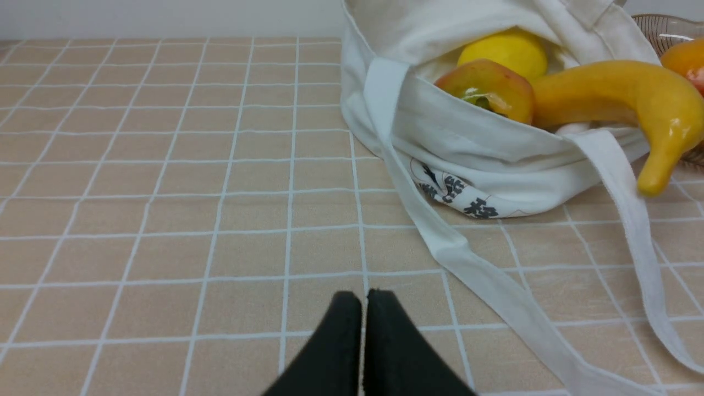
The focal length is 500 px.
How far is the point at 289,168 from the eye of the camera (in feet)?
1.204

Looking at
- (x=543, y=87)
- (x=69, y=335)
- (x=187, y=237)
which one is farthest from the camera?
(x=543, y=87)

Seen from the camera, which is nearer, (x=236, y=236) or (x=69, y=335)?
(x=69, y=335)

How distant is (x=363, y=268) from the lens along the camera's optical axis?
297 mm

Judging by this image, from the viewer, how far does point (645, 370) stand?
10.01 inches

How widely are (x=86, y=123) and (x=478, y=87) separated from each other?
306mm

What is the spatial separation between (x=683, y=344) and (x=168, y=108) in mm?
400

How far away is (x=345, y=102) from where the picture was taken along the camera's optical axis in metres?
0.398

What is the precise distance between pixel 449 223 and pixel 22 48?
460 mm

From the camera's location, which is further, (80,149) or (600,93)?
(80,149)

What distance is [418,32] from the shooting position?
0.413m

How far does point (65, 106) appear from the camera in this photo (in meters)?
0.419

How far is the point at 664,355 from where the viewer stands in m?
0.261

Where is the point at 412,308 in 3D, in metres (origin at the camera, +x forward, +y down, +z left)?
(0.277, 0.058, -0.032)

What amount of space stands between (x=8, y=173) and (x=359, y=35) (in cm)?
26.4

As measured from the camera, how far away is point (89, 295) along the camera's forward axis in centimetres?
27.7

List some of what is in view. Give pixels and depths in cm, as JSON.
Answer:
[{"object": "tablecloth", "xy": [164, 220], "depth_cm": 32.3}]

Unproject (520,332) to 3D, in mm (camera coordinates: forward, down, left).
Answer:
(267, 69, -89)
